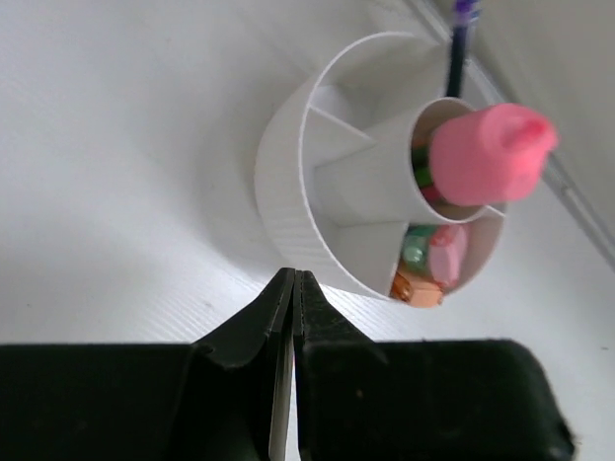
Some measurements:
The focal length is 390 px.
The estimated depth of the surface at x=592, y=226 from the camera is 45.2 cm.
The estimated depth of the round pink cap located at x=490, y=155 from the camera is 15.1 cm.
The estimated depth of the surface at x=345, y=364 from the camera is 3.3 cm.
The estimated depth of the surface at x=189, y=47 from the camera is 25.2 cm.
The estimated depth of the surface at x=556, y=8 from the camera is 31.9 cm.
